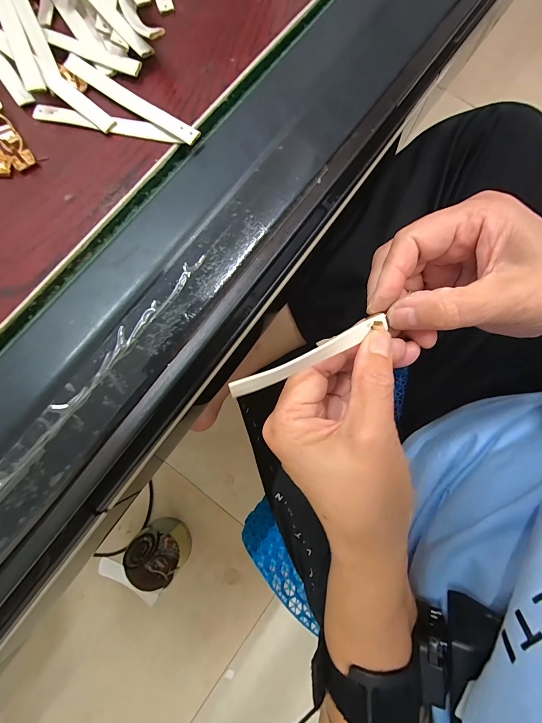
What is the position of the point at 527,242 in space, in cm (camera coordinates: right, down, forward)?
(12.6, -5.9, 15.7)

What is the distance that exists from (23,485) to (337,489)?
0.15m

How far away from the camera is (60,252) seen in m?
0.17

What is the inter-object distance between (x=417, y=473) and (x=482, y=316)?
17.0 cm

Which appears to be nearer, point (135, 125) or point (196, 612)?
point (135, 125)

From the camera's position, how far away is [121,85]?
0.19 m

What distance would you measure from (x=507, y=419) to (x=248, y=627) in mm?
849

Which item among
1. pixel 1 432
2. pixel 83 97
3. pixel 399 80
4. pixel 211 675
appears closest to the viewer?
pixel 1 432

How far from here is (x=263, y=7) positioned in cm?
21.0

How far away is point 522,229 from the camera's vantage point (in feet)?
0.52

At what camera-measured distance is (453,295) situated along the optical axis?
0.525 feet

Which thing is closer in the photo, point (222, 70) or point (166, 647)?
point (222, 70)

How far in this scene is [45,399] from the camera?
0.521 ft

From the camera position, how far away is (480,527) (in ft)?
0.68

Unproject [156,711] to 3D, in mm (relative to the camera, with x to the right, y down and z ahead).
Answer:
(-274, 837, 761)

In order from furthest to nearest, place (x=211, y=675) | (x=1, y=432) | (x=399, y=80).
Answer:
(x=211, y=675), (x=399, y=80), (x=1, y=432)

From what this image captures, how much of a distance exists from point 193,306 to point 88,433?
0.281 feet

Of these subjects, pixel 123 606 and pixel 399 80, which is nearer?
pixel 399 80

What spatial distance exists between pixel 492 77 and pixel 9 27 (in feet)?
5.22

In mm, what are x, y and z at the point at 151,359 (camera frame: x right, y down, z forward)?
(-65, -1, 171)

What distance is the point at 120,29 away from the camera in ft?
0.62

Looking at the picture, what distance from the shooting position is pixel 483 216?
160mm

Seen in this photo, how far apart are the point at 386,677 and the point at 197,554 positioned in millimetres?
775
